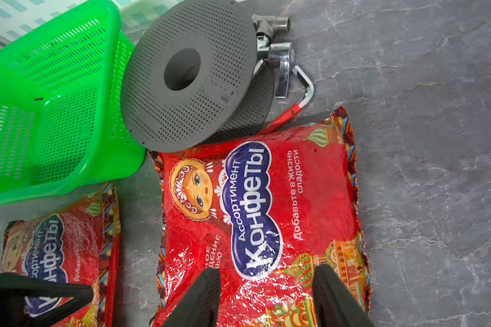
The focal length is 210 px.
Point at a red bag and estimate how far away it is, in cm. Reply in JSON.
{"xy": [261, 196], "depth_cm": 20.2}
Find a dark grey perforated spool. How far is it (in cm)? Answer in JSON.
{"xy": [189, 68], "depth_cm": 29.0}
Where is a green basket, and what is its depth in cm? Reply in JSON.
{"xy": [51, 142], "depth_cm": 43.6}
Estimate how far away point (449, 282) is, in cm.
18.4
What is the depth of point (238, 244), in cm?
20.3
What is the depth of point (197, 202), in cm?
23.7
